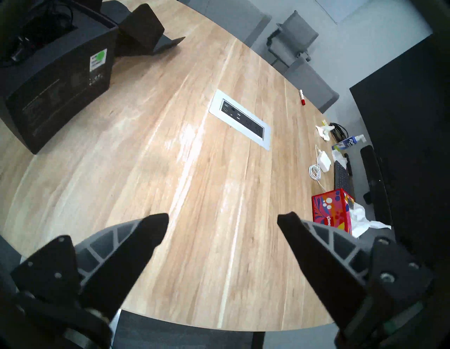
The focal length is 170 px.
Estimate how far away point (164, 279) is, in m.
0.282
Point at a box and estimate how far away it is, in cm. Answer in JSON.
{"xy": [330, 205], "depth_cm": 56.1}
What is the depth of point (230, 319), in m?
0.313
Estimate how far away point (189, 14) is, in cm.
65.4
